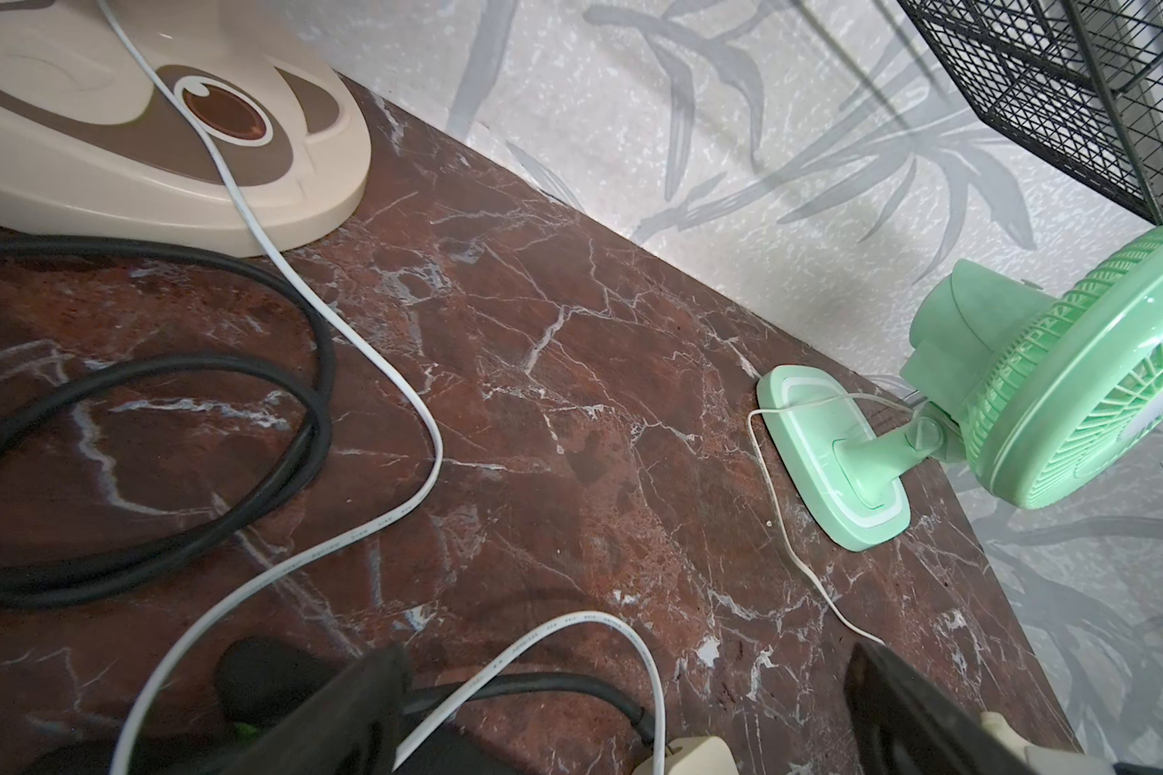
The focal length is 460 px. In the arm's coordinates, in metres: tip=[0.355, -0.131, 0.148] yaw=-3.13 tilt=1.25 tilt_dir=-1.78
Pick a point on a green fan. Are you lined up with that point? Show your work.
Green fan: at (1047, 381)
Going straight down, the gripper lands at: (437, 744)
Gap right in the picture ≈ 0.274 m
Gap up in the picture ≈ 0.176 m
Picture right, in the arm's axes = (cos(yaw), sin(yaw)) = (cos(-3.13), sin(-3.13)) = (-1.000, -0.012)
Picture up, in the arm's axes = (-sin(yaw), cos(yaw)) = (0.012, -1.000)
Move = gap right * picture right + gap up * picture up = 0.274 * (-1.000, -0.012) + 0.176 * (0.012, -1.000) = (-0.272, -0.179) m
New position = tip + move = (0.355, -0.131) + (-0.272, -0.179) = (0.083, -0.310) m
Length of the move = sqrt((-0.272)^2 + (-0.179)^2) = 0.326 m
Lined up (within 0.02 m)? 0.326 >= 0.02, so no
